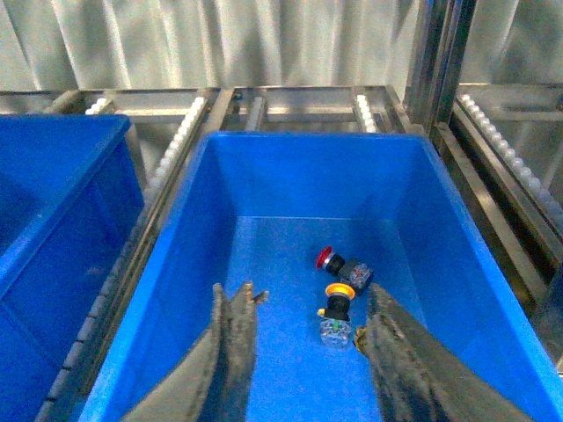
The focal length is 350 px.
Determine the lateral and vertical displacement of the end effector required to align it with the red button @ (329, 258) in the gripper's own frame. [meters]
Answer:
Shift 0.062 meters to the right and 0.249 meters down.
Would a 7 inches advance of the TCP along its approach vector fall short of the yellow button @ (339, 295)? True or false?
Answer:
true
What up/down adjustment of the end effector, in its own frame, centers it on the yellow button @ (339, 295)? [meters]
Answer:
Move the gripper 0.256 meters down.
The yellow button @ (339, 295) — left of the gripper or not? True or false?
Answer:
false
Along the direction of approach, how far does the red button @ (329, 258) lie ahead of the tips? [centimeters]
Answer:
That'd be 34.5 centimeters.
